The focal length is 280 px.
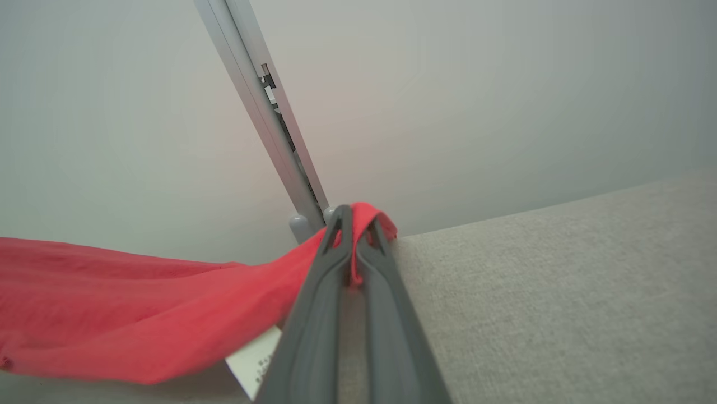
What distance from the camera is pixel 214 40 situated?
0.365 metres

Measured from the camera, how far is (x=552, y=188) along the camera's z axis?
1.521 ft

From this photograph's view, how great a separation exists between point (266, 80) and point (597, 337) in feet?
1.439

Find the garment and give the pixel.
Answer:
(129, 319)

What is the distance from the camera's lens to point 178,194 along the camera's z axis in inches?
19.72

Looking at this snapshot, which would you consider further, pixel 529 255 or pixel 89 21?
pixel 89 21

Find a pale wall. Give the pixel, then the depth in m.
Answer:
[448,113], 0.407 m

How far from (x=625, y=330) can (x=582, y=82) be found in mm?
376

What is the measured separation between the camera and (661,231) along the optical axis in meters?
0.181

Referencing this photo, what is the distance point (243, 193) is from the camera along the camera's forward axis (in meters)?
0.498

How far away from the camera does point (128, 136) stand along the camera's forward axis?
0.442m

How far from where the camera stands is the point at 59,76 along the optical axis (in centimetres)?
39.2

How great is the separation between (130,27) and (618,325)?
581 millimetres

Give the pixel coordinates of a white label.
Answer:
(255, 358)

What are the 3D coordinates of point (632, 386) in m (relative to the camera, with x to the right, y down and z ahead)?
(0.123, 0.084, 0.113)

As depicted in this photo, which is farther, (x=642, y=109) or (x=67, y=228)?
(x=67, y=228)

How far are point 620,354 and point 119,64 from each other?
0.602 metres

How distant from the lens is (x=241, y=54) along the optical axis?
0.378m

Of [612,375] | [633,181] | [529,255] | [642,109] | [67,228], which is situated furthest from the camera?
[67,228]

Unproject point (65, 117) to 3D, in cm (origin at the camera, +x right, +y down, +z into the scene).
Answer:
(-47.6, -13.2, 42.7)
